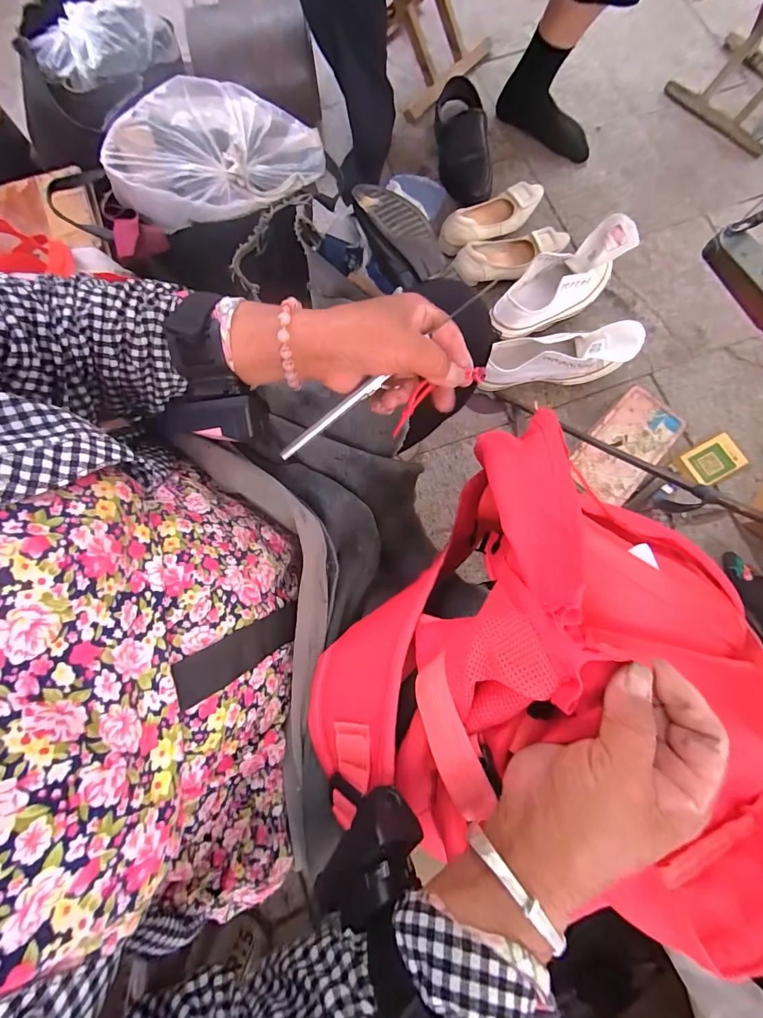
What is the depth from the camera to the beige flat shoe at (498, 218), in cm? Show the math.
Edges: (440, 240), (543, 195)
Real size across the line of sight ≈ 23.2 cm
Size in pixels = √((543 - 440)² + (240 - 195)²) = 112 px
Focal length ≈ 410 px
Depth = focal length × real size / size in pixels = 410 × 23.2 / 112 = 84.9 cm
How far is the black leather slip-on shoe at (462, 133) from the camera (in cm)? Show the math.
Edges: (455, 76), (468, 206)
Real size across the line of sight ≈ 27.7 cm
Size in pixels = √((468 - 455)² + (206 - 76)²) = 131 px
Depth = focal length × real size / size in pixels = 410 × 27.7 / 131 = 86.7 cm
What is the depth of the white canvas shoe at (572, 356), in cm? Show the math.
Edges: (484, 370), (644, 344)
Real size across the line of sight ≈ 29.5 cm
Size in pixels = √((644 - 484)² + (370 - 344)²) = 162 px
Depth = focal length × real size / size in pixels = 410 × 29.5 / 162 = 74.7 cm
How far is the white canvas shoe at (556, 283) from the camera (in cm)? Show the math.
Edges: (492, 322), (639, 238)
Real size across the line of sight ≈ 31.1 cm
Size in pixels = √((639 - 492)² + (322 - 238)²) = 169 px
Depth = focal length × real size / size in pixels = 410 × 31.1 / 169 = 75.4 cm
